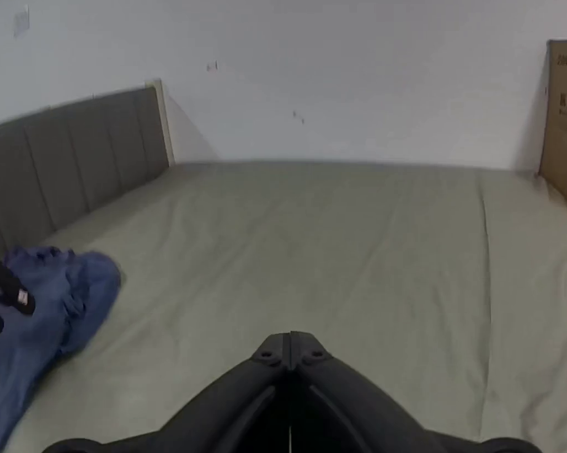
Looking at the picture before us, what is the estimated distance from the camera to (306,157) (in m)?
1.144

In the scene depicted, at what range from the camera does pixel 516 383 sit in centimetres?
27.8

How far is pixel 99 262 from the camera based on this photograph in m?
0.548

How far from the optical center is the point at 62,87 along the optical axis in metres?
1.325

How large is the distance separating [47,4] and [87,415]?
6.518 feet

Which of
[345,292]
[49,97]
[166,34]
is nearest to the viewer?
[345,292]

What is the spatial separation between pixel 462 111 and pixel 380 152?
0.328m

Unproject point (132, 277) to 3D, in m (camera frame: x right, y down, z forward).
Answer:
(-0.285, 0.099, 0.543)

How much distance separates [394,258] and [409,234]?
99mm

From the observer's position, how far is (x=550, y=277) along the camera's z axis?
422mm

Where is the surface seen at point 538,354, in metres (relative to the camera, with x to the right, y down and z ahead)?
(0.335, 0.176, 0.302)

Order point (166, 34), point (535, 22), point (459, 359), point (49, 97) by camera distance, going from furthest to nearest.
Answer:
point (49, 97)
point (166, 34)
point (535, 22)
point (459, 359)

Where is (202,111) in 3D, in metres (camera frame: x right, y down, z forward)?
(-0.330, -0.462, 1.176)

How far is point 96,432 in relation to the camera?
10.60 inches

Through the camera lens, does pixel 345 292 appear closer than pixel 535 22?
Yes

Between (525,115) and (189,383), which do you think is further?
(525,115)

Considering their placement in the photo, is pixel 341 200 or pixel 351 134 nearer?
pixel 341 200

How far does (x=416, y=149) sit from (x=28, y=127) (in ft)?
3.994

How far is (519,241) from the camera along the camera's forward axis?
534 millimetres

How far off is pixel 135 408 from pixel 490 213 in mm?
796

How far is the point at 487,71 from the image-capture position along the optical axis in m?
0.807

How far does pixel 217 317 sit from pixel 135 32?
1281mm

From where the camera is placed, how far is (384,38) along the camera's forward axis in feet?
2.837
